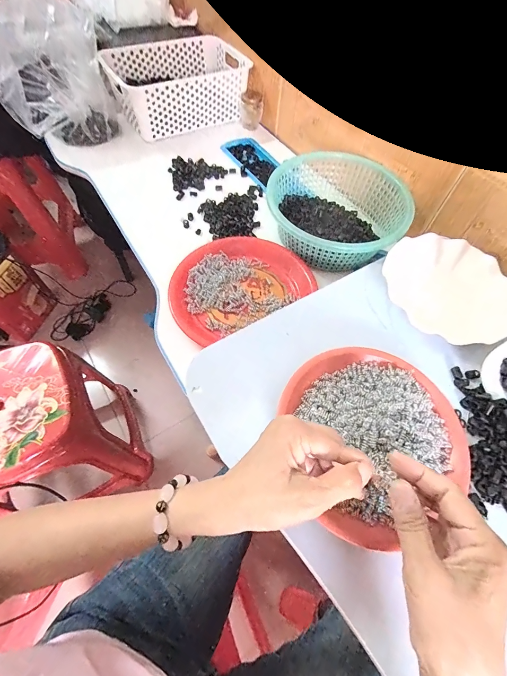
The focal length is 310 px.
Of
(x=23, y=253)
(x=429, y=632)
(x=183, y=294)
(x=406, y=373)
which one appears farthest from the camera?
(x=23, y=253)

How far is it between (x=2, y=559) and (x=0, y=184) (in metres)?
1.194

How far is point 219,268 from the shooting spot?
0.523 meters

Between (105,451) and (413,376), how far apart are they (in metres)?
0.669

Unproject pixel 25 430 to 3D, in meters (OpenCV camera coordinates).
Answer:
(-0.422, 0.171, 0.577)

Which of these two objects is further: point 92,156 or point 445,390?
point 92,156

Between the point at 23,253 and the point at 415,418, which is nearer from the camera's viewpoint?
the point at 415,418

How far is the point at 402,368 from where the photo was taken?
36.1cm

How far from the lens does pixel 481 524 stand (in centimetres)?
21.0

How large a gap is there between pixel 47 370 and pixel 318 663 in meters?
0.644

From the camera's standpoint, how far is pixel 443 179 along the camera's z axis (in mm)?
482

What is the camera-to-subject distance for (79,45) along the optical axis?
601 millimetres

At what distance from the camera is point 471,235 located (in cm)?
48.1

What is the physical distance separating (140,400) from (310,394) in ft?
2.754

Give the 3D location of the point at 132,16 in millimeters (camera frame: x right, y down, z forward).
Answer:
(-286, -762, 737)

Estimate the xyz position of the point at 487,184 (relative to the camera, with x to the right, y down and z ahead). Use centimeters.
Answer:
(33.1, -21.7, 44.1)

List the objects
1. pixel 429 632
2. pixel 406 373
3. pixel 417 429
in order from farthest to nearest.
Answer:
pixel 406 373
pixel 417 429
pixel 429 632

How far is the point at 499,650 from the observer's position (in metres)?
0.180

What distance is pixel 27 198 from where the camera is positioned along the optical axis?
3.587ft

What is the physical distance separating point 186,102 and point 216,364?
2.027 feet

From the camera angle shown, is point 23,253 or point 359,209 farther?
point 23,253

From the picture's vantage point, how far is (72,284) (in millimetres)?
1152

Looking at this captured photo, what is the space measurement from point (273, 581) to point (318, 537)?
66.1cm
